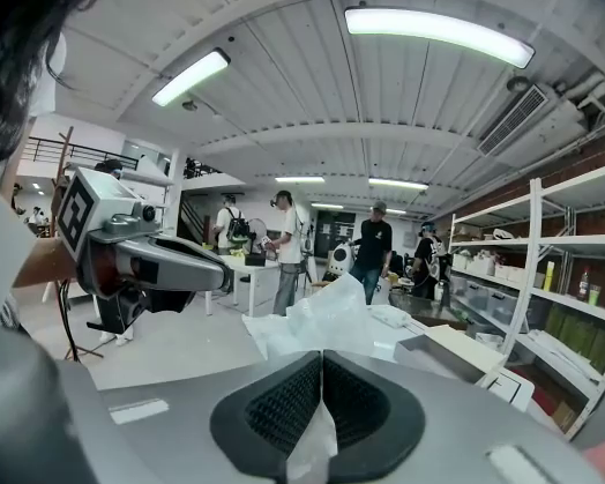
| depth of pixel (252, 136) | 10ft. |
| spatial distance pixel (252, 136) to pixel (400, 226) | 15ft. |
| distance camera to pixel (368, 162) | 11ft. |
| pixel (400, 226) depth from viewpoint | 16ft. |
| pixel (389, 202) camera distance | 16ft. |
